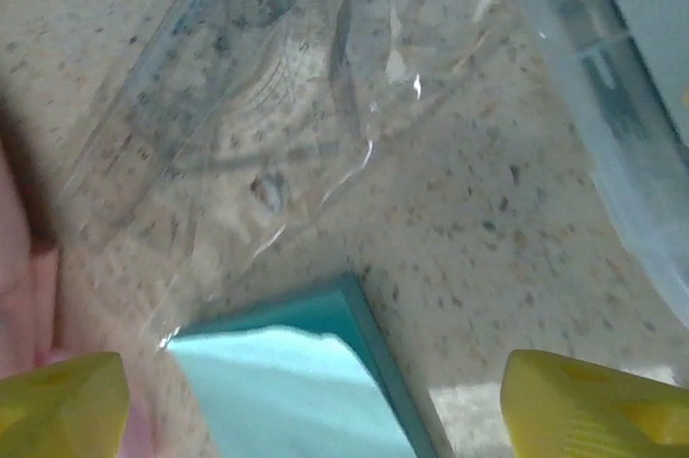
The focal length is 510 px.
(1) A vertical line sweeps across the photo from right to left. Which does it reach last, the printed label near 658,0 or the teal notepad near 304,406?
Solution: the teal notepad
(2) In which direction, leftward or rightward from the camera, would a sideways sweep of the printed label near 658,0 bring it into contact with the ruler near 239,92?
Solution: leftward
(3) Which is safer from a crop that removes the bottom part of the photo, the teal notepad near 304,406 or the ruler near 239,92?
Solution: the ruler
